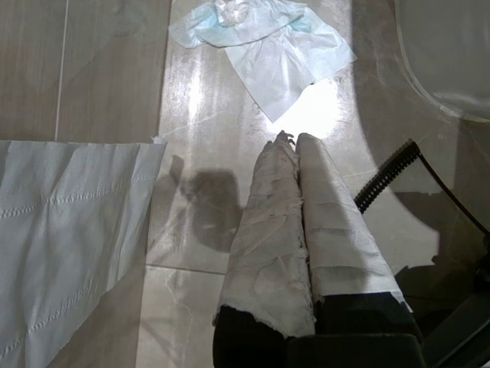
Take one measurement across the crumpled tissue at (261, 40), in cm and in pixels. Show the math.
Real span ≈ 19.1 cm
Edges: (214, 1), (312, 83)
Span in pixels = √((312 - 214)² + (83 - 1)²) = 128 px
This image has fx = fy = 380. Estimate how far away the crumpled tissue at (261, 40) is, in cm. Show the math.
Depth = focal length · real span / span in pixels = 380 · 19.1 / 128 = 56.7 cm
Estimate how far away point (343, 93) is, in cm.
58.4
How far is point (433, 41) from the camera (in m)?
0.50
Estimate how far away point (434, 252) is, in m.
0.59
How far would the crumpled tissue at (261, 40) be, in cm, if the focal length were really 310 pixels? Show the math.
Depth = focal length · real span / span in pixels = 310 · 19.1 / 128 = 46.3 cm
